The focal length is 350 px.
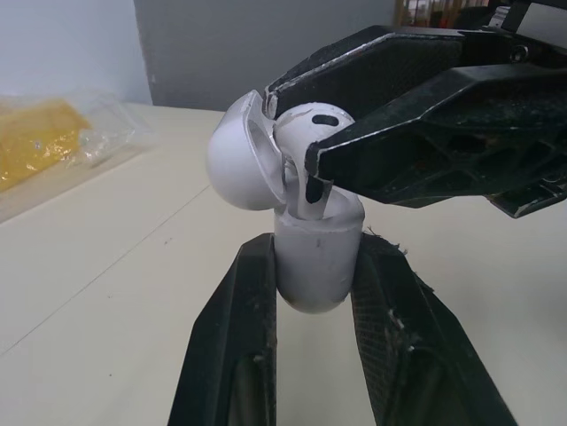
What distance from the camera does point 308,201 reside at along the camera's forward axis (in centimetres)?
7.0

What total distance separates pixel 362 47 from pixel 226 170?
0.146 ft

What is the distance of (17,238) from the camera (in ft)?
1.071

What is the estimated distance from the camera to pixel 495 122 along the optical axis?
0.217ft

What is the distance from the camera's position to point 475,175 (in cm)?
7.4

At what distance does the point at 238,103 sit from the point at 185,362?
54 millimetres

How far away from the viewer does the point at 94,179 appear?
420 millimetres

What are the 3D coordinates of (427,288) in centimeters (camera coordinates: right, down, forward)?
(2.8, 1.5, 6.8)

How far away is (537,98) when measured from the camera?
0.070 m

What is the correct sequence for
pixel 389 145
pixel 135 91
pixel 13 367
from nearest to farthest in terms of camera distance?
pixel 389 145 → pixel 13 367 → pixel 135 91

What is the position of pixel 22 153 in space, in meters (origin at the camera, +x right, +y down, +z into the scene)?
(-0.332, -0.078, 0.434)

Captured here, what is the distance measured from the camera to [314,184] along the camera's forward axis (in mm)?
68

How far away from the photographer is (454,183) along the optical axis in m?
0.074

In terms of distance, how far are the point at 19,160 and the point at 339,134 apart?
50.5 cm

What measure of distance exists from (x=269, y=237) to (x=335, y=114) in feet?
0.108

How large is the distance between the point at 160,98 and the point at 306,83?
2.904ft

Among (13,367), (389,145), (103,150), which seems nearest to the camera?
(389,145)

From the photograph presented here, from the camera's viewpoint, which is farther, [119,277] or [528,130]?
[119,277]

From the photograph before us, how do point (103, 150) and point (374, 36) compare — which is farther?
point (103, 150)

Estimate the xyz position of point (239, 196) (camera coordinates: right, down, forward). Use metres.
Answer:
(-0.009, -0.004, 0.071)

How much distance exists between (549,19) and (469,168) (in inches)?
1.97

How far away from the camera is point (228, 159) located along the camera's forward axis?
0.067 metres

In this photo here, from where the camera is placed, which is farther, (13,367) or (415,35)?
(13,367)
